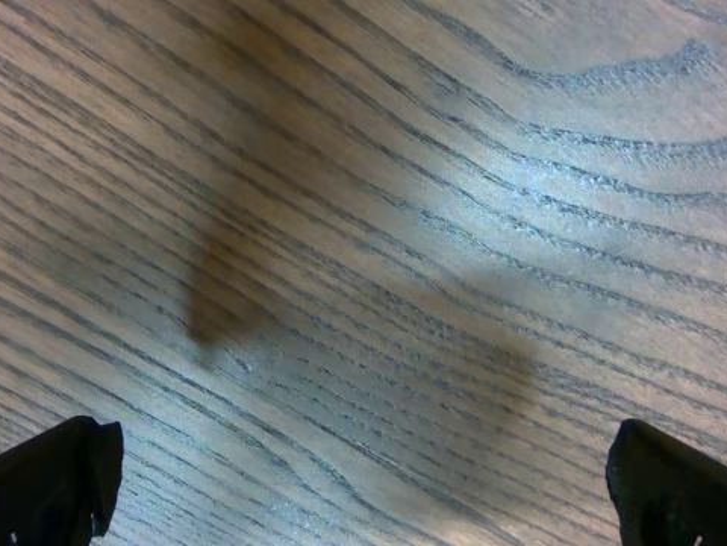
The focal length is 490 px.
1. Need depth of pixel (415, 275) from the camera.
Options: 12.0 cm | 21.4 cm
12.0 cm
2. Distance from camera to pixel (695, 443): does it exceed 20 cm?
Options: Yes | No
No
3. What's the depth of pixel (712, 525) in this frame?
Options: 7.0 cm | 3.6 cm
7.0 cm
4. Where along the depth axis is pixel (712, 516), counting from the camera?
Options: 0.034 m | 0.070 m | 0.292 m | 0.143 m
0.070 m
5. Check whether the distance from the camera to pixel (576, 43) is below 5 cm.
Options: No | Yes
No
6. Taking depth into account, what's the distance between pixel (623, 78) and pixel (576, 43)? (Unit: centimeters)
1.3 cm
